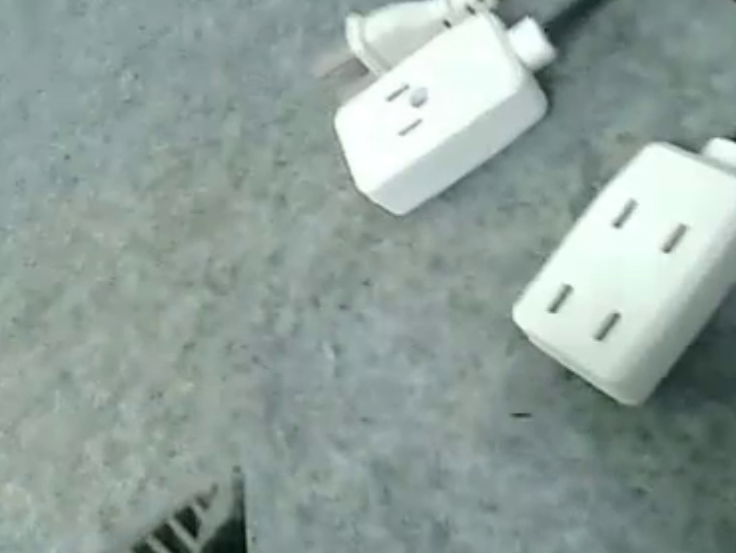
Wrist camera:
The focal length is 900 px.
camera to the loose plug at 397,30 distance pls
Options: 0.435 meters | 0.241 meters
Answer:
0.241 meters
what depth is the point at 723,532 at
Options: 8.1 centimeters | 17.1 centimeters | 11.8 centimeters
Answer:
17.1 centimeters
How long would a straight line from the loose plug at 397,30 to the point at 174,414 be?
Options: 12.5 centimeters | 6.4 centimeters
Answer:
12.5 centimeters
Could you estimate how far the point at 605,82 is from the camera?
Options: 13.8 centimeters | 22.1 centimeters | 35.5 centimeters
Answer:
22.1 centimeters
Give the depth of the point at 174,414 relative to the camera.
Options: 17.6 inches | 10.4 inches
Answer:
10.4 inches
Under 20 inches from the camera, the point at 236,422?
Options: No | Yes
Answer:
Yes
